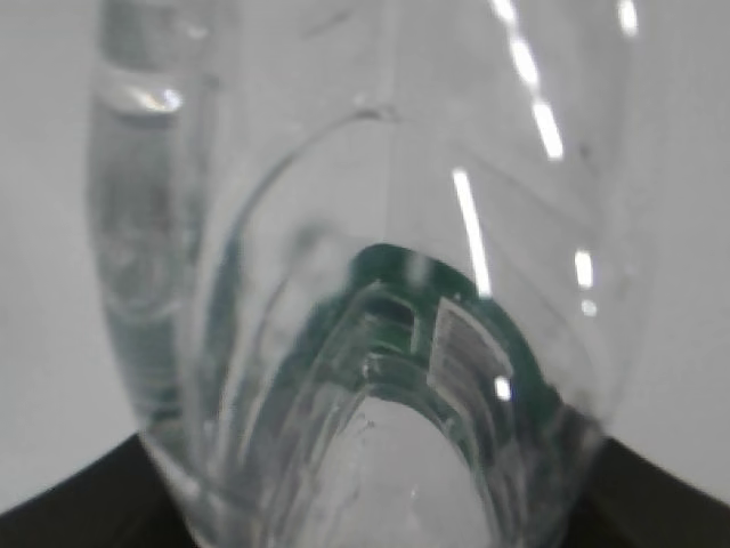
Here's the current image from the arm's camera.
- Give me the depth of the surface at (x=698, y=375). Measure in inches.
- ~10.5 inches
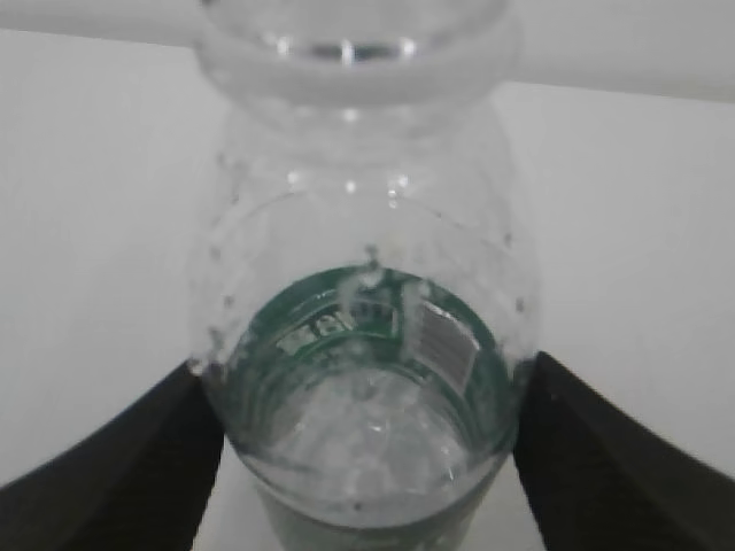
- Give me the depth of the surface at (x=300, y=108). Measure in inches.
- ~12.1 inches
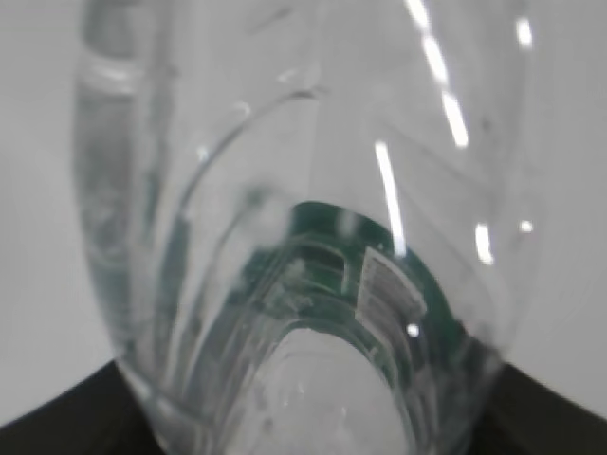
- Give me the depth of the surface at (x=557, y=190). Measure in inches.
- ~10.9 inches
